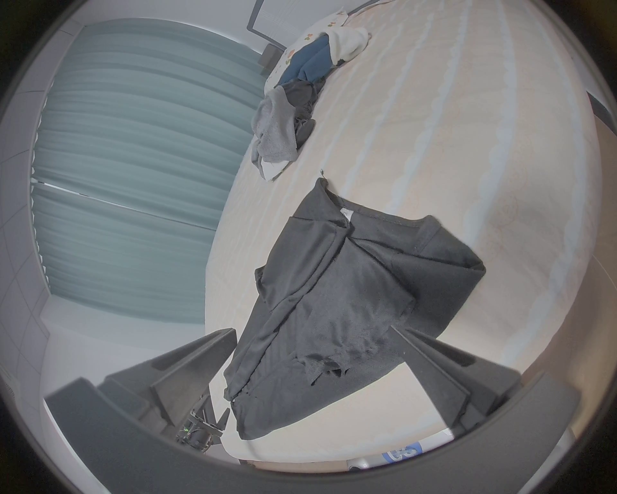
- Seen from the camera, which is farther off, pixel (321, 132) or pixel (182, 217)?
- Pixel (182, 217) lies farther out.
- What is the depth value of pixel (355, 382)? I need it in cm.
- Approximately 13.4 cm.
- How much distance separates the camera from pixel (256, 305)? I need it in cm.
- I'd say 33.5 cm.
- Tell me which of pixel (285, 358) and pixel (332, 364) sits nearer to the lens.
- Pixel (332, 364) is closer to the camera.
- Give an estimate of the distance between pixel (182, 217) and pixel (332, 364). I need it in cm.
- Roughly 181.0 cm.
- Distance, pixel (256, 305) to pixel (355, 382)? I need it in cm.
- Estimated: 25.4 cm.
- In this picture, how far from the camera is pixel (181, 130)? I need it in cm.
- I'd estimate 99.7 cm.
